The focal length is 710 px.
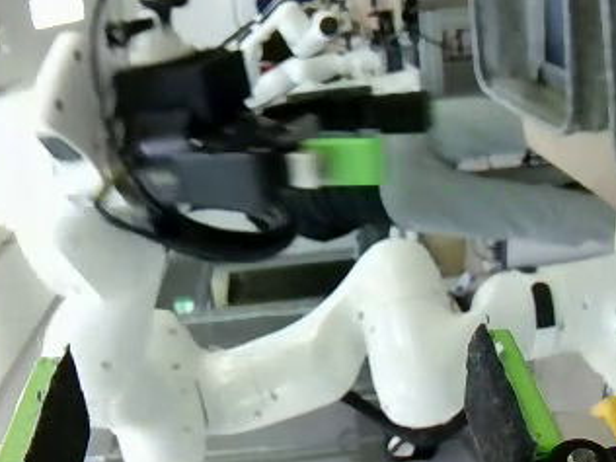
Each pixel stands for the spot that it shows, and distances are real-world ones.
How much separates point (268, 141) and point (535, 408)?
10.13 inches

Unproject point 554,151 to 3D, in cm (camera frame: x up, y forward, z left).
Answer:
(9.4, 84.3, -30.5)

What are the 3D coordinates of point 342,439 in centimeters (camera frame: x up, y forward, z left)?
(-133.7, 446.0, -22.9)

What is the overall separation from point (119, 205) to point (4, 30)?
12.331 ft

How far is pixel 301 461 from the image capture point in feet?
14.09

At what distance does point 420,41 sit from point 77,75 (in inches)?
75.71

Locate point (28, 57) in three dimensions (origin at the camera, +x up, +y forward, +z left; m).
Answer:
(1.043, 4.032, 1.700)

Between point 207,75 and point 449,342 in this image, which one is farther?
point 449,342

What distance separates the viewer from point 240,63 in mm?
417

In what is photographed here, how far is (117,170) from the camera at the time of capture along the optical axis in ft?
1.32

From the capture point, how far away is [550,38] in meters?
0.79

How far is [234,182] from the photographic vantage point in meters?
0.35

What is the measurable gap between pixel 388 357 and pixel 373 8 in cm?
173.2

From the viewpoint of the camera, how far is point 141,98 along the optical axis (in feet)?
1.31

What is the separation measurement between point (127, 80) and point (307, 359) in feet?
1.61

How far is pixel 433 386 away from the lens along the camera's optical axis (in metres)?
0.77

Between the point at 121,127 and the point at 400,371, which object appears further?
the point at 400,371

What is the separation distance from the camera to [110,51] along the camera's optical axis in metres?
0.39

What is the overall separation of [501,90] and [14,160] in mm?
551

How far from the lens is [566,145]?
31.88 inches
